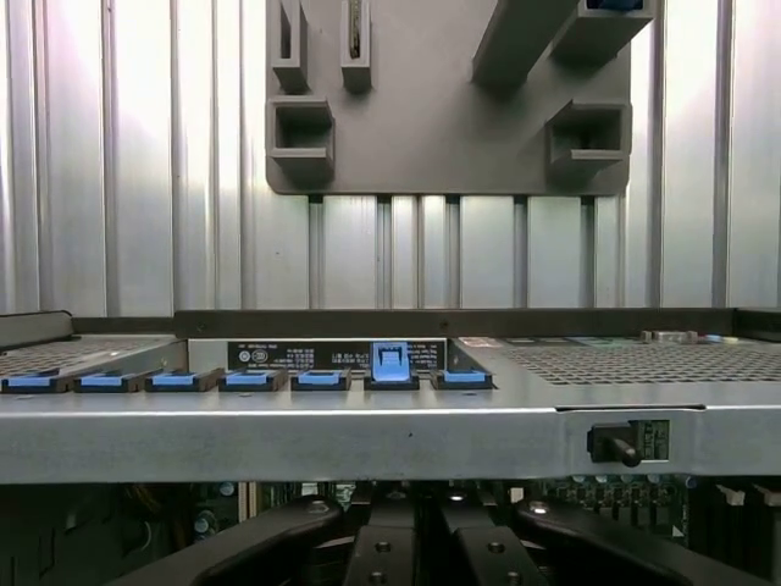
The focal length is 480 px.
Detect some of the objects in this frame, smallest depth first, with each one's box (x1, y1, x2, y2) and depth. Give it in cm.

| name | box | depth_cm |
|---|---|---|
| silver metal server chassis | [0, 348, 781, 483] | 11.2 |
| blue latch | [7, 374, 52, 387] | 13.2 |
| blue latch | [81, 374, 124, 387] | 13.3 |
| blue latch | [151, 374, 195, 386] | 13.3 |
| blue latch | [225, 371, 272, 386] | 13.3 |
| blue latch | [298, 371, 340, 386] | 13.4 |
| blue latch | [444, 371, 487, 383] | 13.4 |
| blue latch | [371, 342, 411, 382] | 14.6 |
| gray plastic holder | [266, 0, 655, 197] | 27.3 |

